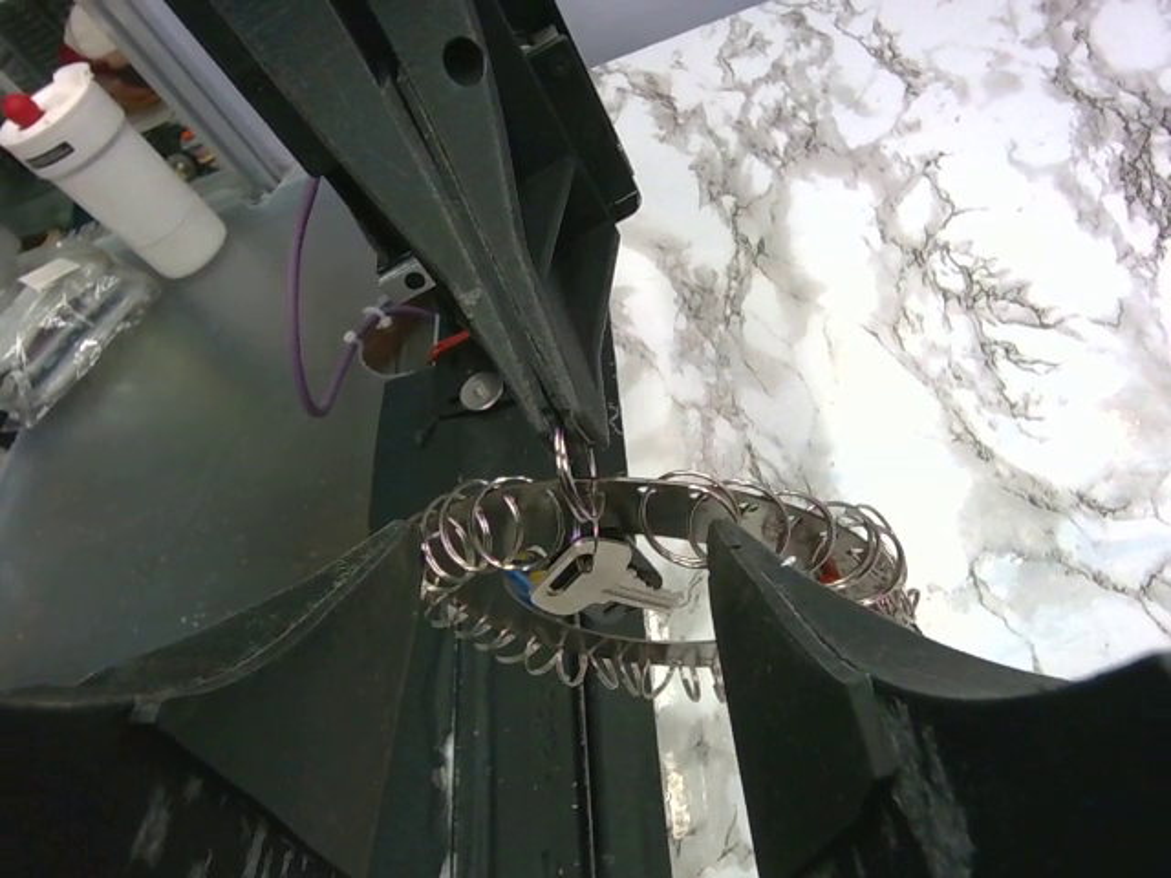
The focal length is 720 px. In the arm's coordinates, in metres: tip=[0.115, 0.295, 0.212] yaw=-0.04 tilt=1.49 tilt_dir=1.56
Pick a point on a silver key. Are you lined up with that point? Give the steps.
Silver key: at (613, 573)
Spot straight below the gripper: (591, 576)
Error right in the picture: about 0.004 m
Error up in the picture: about 0.002 m
Picture right, in the arm's axes = (cos(yaw), sin(yaw)) = (cos(-0.04), sin(-0.04)) = (0.999, -0.040)
Picture up, in the arm's axes = (-sin(yaw), cos(yaw)) = (0.040, 0.999)
Move = error right * picture right + error up * picture up = 0.004 * (0.999, -0.040) + 0.002 * (0.040, 0.999) = (0.004, 0.002) m
New position = tip + move = (0.115, 0.295) + (0.004, 0.002) = (0.119, 0.297) m
Distance to move = sqrt(0.004^2 + 0.002^2) = 0.004 m
Lined up (within 0.02 m)? 0.004 < 0.02, so yes
